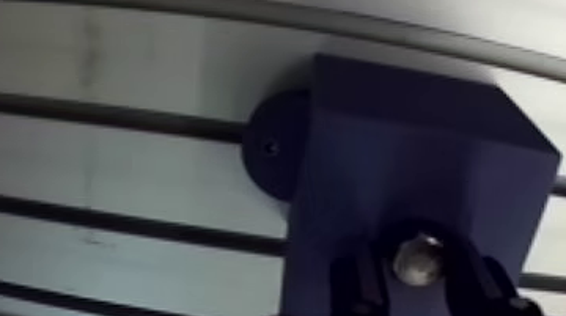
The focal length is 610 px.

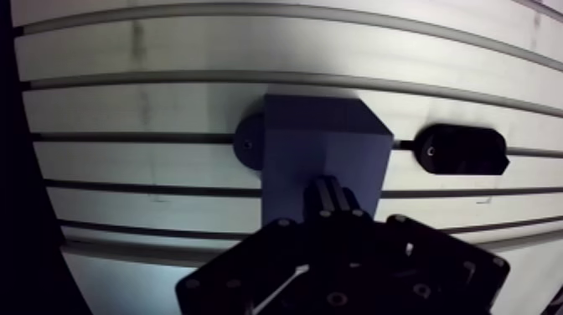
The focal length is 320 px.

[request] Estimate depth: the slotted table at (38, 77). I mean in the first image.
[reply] 235 millimetres
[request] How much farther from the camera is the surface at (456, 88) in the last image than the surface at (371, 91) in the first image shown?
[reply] 45 millimetres
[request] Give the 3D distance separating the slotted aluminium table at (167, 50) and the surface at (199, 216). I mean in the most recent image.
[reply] 148 millimetres
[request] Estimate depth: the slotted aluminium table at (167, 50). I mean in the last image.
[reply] 216 millimetres
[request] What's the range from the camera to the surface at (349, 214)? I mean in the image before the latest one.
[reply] 175 millimetres
